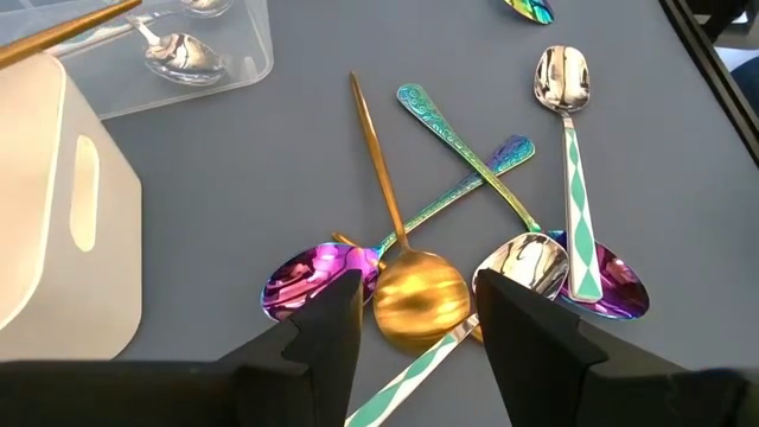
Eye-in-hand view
Left or right: where is the teal-and-white patterned handle near [586, 291] relative to the jaws?
Right
tool tip to the gold utensil near [30, 43], in tool frame
[cm]
Left: 17.1 cm; up: 7.1 cm; forward: 9.3 cm
I'm trying to aim at the gold spoon near [420, 300] — tell me the sideways and up/down shift. [cm]
Right: 0.9 cm; down: 5.2 cm
Please report the left/right offset of the silver spoon near [180, 58] from the gripper. [cm]
Left: 14.7 cm
From what the wrist cam shows, up or down to be dead-on the teal-and-white patterned handle near [586, 291]?
Down
Tool tip moves 16 cm along its heading. Still short of the gold spoon near [420, 300] afterwards?
No
